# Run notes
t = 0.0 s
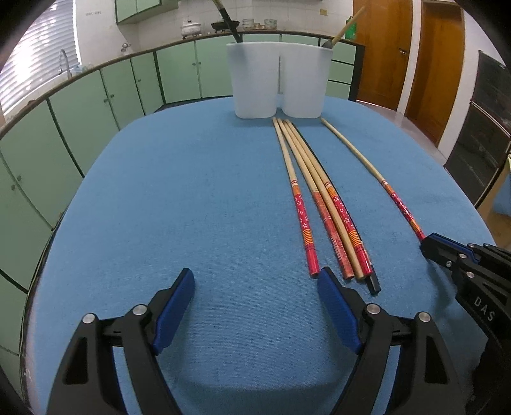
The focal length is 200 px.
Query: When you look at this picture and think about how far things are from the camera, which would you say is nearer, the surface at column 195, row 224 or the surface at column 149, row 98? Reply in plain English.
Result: The surface at column 195, row 224, by the look of it.
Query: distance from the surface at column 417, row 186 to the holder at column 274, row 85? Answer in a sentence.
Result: That's roughly 23.6cm.
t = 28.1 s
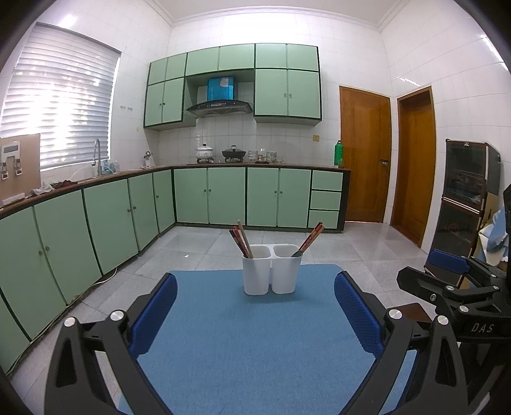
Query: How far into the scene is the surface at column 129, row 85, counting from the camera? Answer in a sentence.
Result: Its depth is about 169.8cm.
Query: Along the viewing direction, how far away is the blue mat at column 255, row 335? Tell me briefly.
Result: About 36.7cm.
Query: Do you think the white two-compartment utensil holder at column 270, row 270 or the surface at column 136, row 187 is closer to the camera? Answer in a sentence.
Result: The white two-compartment utensil holder at column 270, row 270 sits closer.
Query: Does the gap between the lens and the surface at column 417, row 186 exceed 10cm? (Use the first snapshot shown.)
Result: yes
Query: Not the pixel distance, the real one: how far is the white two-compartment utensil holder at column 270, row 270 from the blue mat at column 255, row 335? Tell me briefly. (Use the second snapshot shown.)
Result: Looks like 17.6cm.
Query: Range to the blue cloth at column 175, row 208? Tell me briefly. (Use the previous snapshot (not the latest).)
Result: Around 16.0cm.
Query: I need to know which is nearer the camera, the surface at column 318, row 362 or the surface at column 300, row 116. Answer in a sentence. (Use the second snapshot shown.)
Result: The surface at column 318, row 362 is closer.
